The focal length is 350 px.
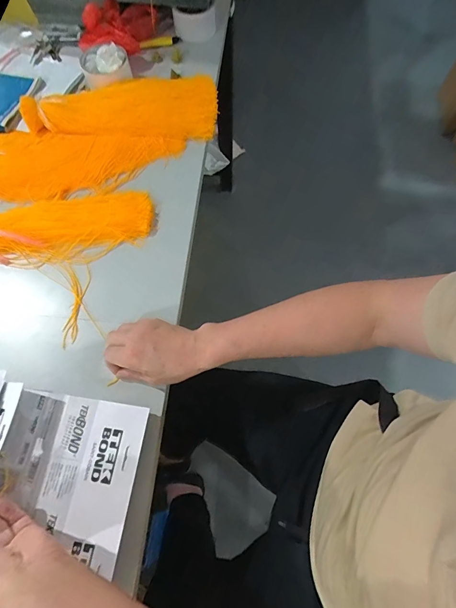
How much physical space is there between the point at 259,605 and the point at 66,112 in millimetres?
781

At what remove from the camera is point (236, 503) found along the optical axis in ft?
3.49

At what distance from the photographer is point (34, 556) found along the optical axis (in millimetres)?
313

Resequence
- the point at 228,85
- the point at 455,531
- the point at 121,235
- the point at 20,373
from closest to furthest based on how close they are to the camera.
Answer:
the point at 455,531 → the point at 20,373 → the point at 121,235 → the point at 228,85

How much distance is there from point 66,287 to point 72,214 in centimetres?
11.7

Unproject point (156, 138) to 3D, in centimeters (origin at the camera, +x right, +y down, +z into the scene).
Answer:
(-12.3, -28.4, 59.7)

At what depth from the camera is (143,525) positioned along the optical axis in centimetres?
39.7

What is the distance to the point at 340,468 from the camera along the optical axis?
1.381 feet

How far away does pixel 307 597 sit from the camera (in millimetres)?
416

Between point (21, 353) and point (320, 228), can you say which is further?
point (320, 228)

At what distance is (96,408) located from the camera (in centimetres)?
42.7

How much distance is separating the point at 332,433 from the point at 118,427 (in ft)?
0.92

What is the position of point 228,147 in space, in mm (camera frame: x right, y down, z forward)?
(3, -566, 1253)

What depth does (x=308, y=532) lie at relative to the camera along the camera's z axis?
428 millimetres

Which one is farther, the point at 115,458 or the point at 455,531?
the point at 115,458

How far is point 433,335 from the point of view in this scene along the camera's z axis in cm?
29.2

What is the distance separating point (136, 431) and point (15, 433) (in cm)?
14.3

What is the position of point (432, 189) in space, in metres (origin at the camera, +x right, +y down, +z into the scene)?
(0.934, -0.521, 1.584)

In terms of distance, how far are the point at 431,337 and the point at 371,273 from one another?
4.541 ft

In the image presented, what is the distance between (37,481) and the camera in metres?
0.40

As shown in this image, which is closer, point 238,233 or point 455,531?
point 455,531

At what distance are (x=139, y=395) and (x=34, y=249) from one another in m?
0.28

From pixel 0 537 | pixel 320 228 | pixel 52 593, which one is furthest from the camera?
pixel 320 228
